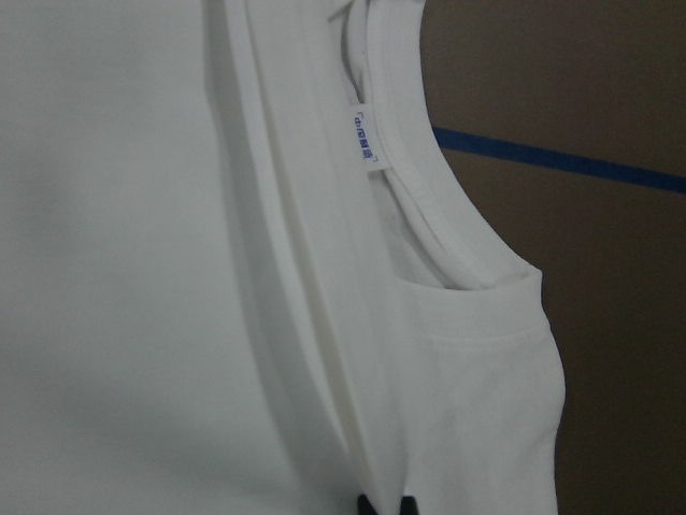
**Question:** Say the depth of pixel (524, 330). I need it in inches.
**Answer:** 8.5 inches.

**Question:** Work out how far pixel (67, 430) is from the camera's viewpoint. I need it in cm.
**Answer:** 15.5 centimetres.

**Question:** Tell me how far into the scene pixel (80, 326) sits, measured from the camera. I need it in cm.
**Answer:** 15.8 centimetres.

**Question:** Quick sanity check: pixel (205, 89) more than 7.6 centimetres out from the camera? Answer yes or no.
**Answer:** Yes.

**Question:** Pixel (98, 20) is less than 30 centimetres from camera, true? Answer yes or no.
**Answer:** Yes.

